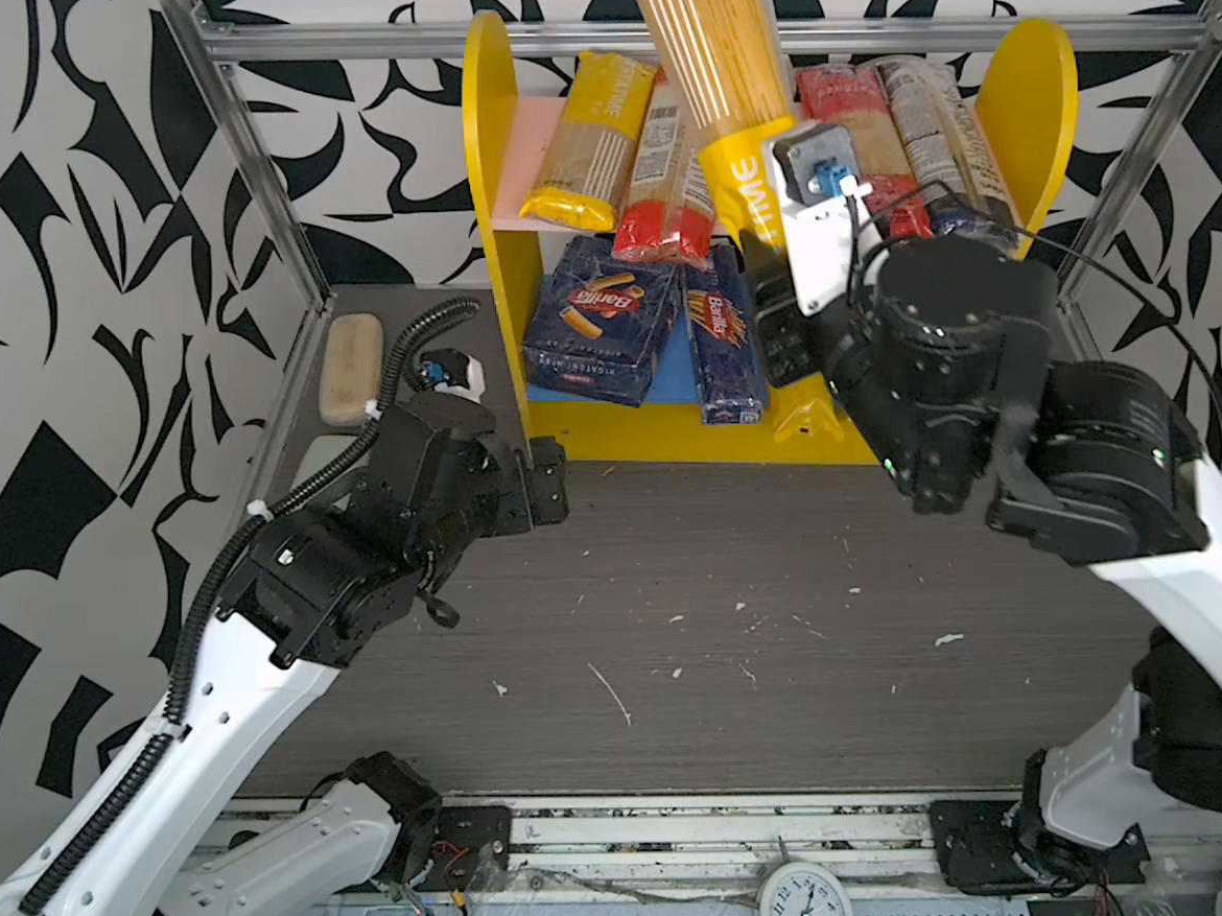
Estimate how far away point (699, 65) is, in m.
0.460
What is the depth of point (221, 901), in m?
0.492
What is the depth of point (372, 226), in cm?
119.5
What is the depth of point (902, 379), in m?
0.332
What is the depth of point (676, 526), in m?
0.970
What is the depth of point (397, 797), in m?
0.651
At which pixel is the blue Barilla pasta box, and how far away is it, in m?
(596, 321), 0.913 m
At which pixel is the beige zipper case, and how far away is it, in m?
(350, 354), 1.094 m
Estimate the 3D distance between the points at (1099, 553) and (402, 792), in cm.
58.5
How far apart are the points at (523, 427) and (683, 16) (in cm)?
61.4
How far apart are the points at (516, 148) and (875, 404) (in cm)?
53.4
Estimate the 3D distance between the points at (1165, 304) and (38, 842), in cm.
120.9
